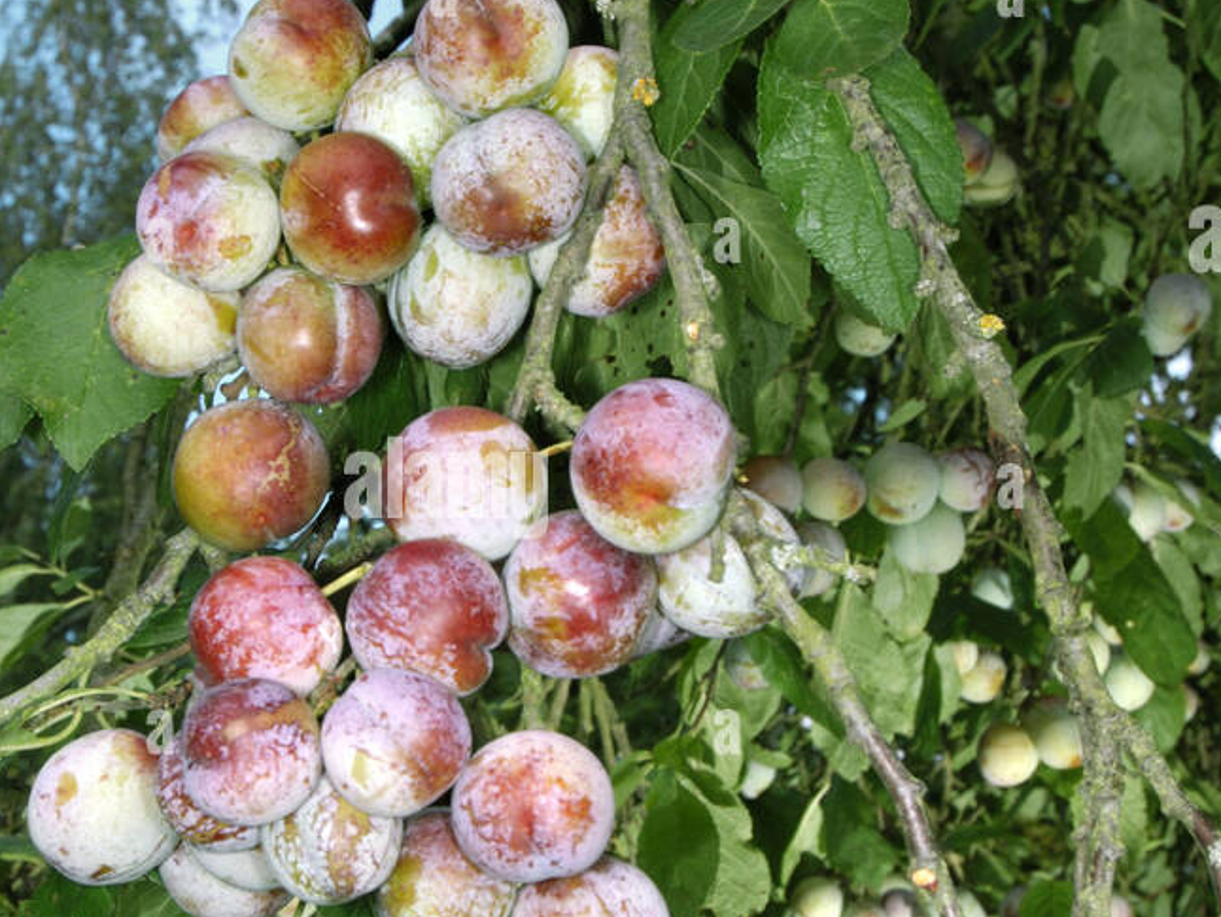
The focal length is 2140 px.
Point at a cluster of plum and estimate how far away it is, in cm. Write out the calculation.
Position in the image: (365, 186)
Endpoints: (108, 322), (613, 80)
Size in pixels = sqrt((613 - 108)^2 + (322 - 80)^2) = 560 px
Physical size ≈ 12.6 cm
Distance from the camera = focal length * physical size / size in pixels = 2140 * 12.6 / 560 = 48.1 cm
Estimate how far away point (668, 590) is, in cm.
43.6
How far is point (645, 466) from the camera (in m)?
0.404
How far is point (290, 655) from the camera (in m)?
0.444
